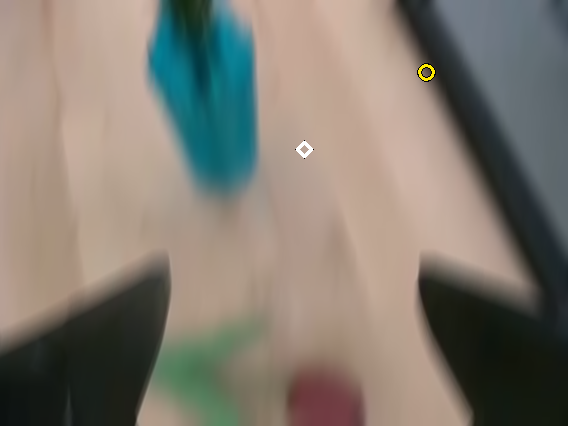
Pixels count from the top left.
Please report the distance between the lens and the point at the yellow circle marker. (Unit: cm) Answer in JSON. {"value_cm": 32.1}
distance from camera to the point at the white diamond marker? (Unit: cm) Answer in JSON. {"value_cm": 29.4}
